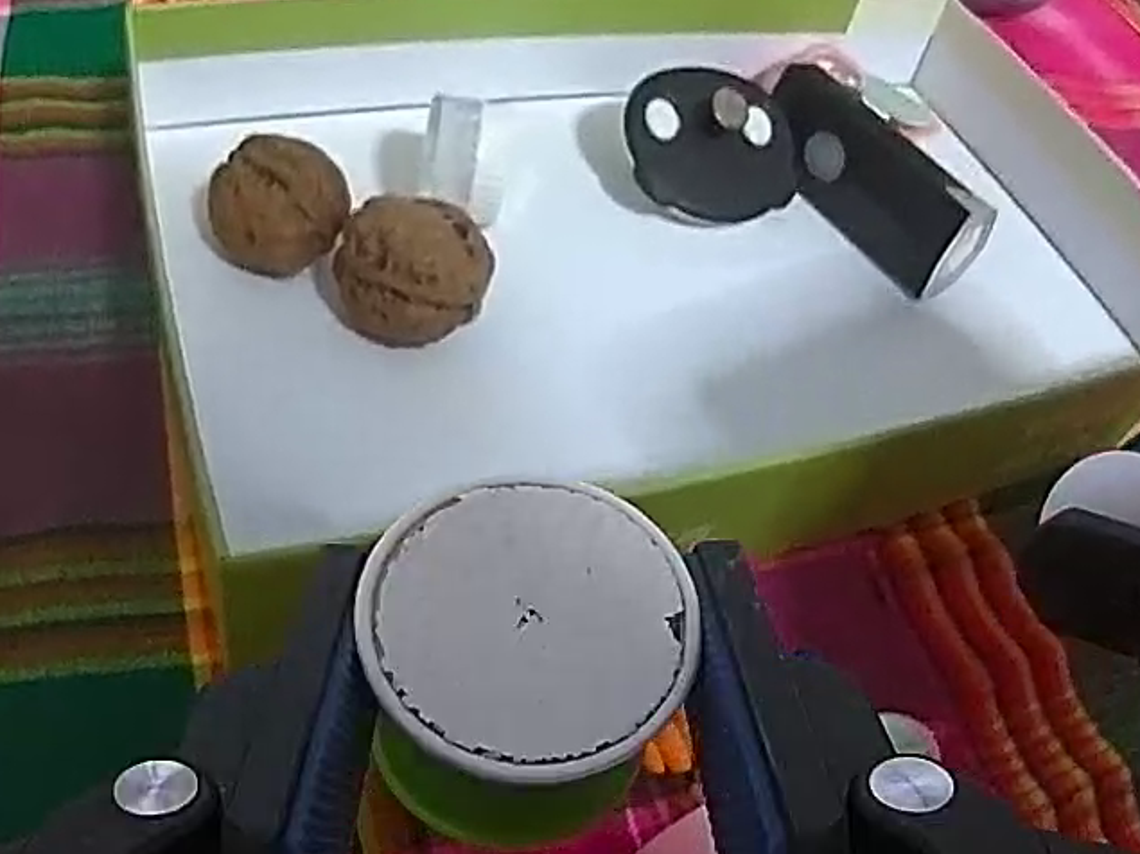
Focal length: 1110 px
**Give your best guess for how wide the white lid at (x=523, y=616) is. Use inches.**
Around 1.3 in across.

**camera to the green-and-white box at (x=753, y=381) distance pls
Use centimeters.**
That's 23.3 cm.

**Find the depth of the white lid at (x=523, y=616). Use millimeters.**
That's 104 mm.

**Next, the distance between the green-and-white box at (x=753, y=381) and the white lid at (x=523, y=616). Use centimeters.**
That's roughly 13.8 cm.

